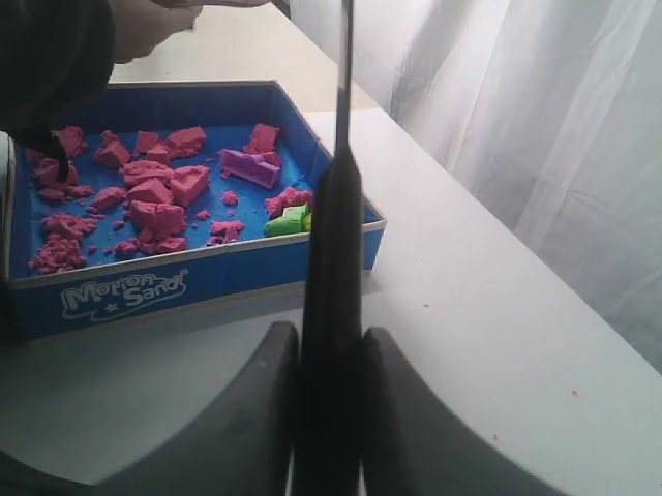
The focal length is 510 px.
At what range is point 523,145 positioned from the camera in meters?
0.74

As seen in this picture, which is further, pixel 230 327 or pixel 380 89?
pixel 380 89

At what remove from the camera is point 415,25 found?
0.95 metres

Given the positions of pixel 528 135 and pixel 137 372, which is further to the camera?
pixel 528 135

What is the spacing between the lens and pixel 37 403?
33.8 cm

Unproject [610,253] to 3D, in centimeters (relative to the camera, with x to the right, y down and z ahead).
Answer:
(34.2, 3.7, 62.5)

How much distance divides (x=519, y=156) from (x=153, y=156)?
50.5 centimetres

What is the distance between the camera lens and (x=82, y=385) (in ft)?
1.16

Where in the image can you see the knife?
(341, 207)

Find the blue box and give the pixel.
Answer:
(156, 280)

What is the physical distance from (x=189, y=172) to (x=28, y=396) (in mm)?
264

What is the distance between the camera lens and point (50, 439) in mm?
320

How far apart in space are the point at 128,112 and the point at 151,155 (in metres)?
0.08

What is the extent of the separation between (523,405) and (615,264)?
30.5cm

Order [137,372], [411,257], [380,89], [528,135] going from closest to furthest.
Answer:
[137,372]
[411,257]
[528,135]
[380,89]

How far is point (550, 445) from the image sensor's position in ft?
1.23

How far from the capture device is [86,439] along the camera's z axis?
0.32m

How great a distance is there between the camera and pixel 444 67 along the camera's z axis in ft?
2.90

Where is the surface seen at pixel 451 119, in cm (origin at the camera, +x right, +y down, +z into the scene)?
(21.1, -17.9, 88.2)
